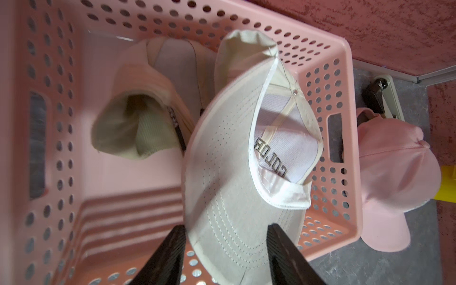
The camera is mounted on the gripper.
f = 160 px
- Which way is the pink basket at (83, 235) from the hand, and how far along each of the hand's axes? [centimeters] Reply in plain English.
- You'd move 14.5 cm to the left, 6.5 cm down and 4.3 cm forward.
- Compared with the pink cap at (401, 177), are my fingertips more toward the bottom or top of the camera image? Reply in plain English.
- The fingertips are nearer the bottom of the camera image than the pink cap at (401, 177).
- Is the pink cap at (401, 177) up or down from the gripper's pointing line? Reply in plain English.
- For pointing at the pink cap at (401, 177), the required vertical shift in the tool frame is down.
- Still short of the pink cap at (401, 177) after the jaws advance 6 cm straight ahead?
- Yes
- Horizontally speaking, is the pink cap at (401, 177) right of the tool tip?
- Yes
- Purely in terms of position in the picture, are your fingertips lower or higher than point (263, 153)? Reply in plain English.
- The fingertips are lower in the picture.
